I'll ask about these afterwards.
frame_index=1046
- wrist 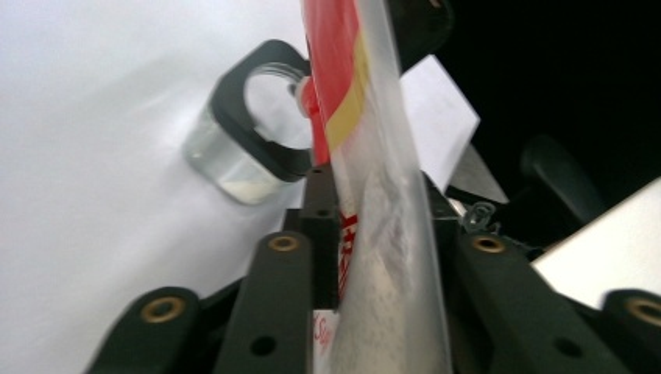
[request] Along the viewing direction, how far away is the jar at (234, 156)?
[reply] around 21 centimeters
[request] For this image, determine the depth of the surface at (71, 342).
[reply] around 18 centimeters
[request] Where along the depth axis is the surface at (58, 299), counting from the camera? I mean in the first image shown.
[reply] around 18 centimeters
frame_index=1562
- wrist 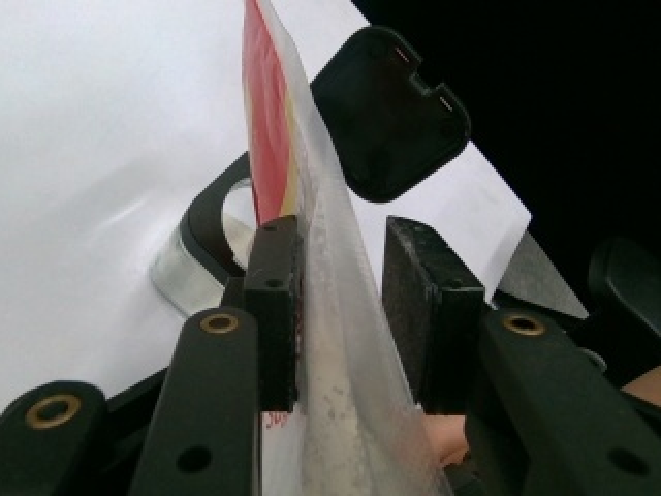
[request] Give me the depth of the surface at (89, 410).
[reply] around 5 centimeters
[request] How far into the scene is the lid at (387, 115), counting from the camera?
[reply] around 21 centimeters
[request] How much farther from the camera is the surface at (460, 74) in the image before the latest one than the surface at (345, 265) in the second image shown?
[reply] 94 centimeters
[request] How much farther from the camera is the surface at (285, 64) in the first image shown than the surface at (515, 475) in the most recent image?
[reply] 14 centimeters
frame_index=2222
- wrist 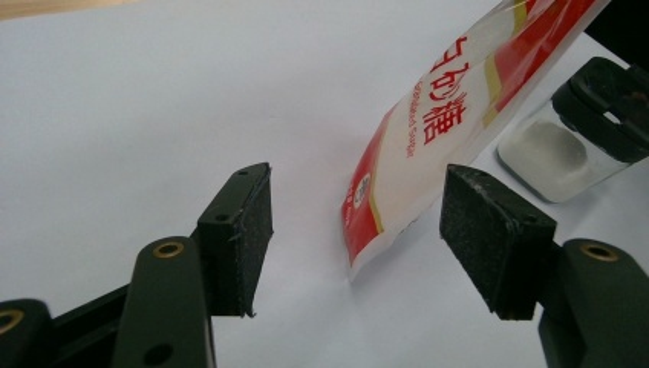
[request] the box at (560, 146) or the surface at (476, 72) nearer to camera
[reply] the surface at (476, 72)
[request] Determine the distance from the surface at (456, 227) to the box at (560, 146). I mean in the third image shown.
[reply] around 21 centimeters
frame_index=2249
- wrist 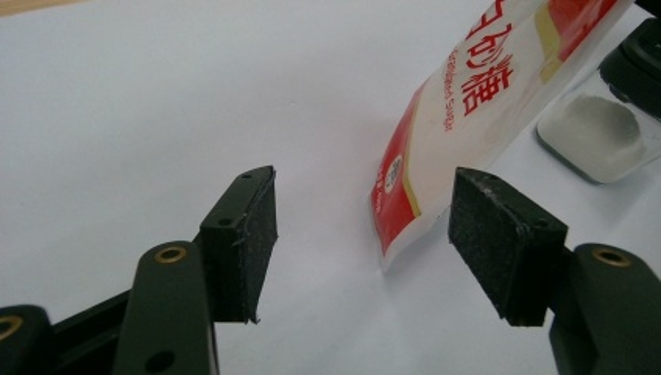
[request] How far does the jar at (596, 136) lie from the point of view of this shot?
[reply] around 24 centimeters
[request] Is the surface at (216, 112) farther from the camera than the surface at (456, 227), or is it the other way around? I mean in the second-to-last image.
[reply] the surface at (216, 112)
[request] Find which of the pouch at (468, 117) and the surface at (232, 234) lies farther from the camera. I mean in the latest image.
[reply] the pouch at (468, 117)
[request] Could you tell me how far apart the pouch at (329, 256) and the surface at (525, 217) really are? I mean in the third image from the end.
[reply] around 45 centimeters
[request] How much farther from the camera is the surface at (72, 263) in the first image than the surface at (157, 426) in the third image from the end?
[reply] 13 centimeters
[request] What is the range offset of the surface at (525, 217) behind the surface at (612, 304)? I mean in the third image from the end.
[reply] around 11 centimeters
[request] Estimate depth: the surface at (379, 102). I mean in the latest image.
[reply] around 26 centimeters
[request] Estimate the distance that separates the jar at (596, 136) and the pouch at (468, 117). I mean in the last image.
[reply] around 18 centimeters
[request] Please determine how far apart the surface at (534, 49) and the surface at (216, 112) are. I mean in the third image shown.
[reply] around 21 centimeters
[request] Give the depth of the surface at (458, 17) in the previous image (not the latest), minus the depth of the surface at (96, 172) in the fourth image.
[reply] 22 centimeters
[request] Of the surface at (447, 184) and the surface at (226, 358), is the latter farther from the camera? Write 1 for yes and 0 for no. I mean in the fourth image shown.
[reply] 1
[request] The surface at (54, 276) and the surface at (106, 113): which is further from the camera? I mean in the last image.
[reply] the surface at (106, 113)
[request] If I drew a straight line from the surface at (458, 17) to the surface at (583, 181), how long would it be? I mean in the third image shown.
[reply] around 26 centimeters
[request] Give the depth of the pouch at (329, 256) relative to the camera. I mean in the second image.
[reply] around 9 centimeters
